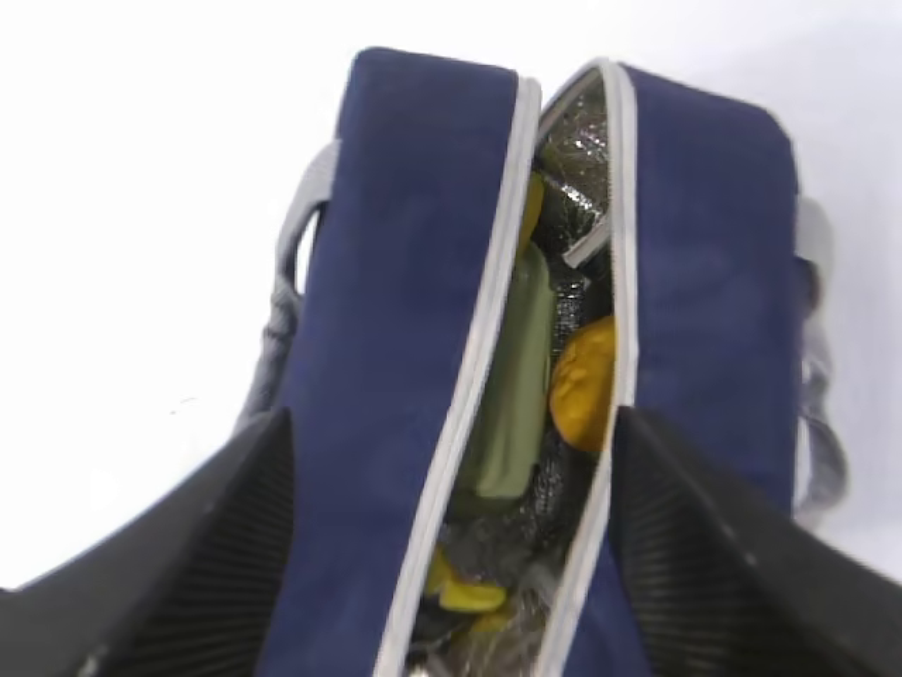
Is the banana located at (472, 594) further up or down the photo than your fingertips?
The banana located at (472, 594) is further down in the photo.
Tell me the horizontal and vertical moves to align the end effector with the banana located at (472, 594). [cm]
Slide 1.2 cm to the right and 14.9 cm down.
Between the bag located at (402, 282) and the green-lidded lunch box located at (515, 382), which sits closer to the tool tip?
Closer one's the bag.
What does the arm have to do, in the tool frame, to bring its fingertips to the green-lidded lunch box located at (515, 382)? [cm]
The fingertips will meet the green-lidded lunch box located at (515, 382) after a gripper-frame move of 3.5 cm to the right, 9.3 cm down and 18.5 cm forward.
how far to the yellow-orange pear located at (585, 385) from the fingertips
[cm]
21.5 cm, roughly.
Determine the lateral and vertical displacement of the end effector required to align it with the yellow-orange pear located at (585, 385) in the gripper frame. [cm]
Aligning the claw with the yellow-orange pear located at (585, 385) in the end effector's frame takes 6.8 cm to the right and 9.3 cm down.
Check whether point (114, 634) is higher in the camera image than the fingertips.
No.
